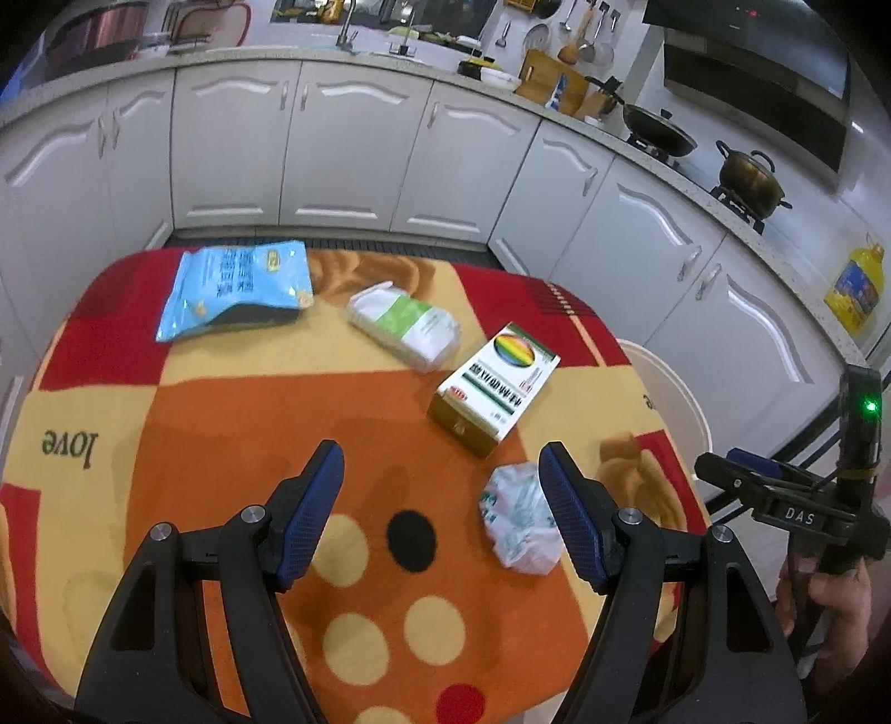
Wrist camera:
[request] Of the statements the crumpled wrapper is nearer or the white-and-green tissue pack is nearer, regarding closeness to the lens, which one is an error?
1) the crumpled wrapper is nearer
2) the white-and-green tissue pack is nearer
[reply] 2
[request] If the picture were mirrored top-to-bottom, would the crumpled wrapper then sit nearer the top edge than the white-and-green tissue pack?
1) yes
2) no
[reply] 1
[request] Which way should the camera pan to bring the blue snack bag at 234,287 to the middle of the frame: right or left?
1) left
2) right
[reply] 1
